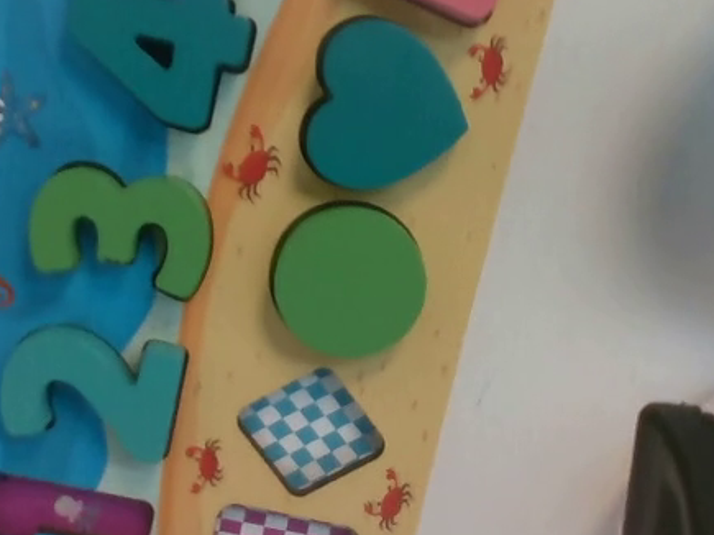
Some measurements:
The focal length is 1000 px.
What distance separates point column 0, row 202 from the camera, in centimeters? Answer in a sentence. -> The distance between the camera and point column 0, row 202 comes out to 21.3cm.
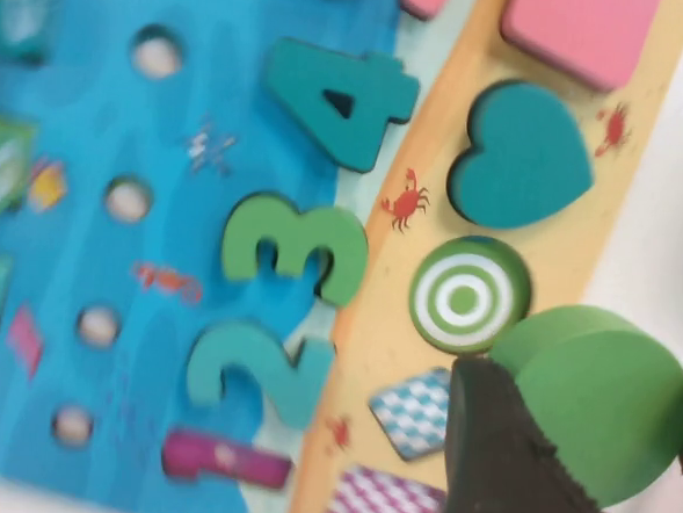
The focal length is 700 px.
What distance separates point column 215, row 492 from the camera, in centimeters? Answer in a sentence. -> The distance between the camera and point column 215, row 492 comes out to 21.0cm.
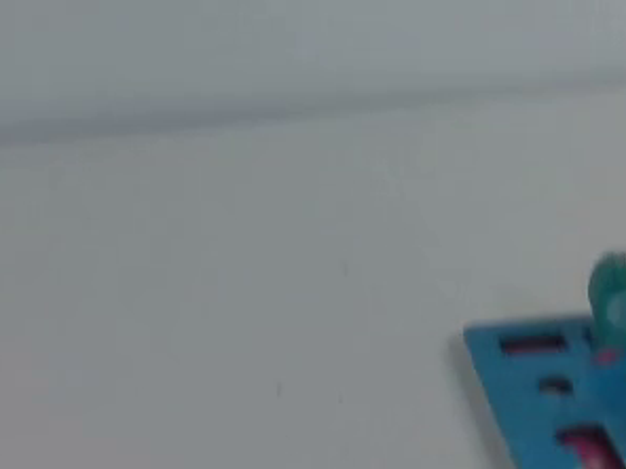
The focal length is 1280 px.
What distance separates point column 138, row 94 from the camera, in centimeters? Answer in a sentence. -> The distance between the camera and point column 138, row 94 comes out to 71.9cm.
